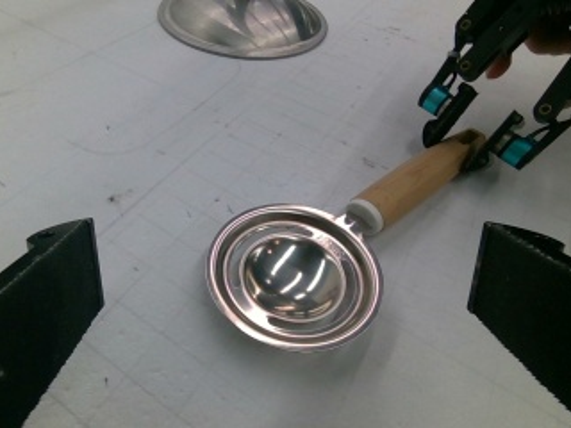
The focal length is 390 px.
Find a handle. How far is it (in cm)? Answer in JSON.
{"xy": [384, 202], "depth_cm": 18.4}
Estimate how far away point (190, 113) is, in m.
0.246
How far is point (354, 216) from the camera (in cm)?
18.9
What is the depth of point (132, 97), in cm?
25.1
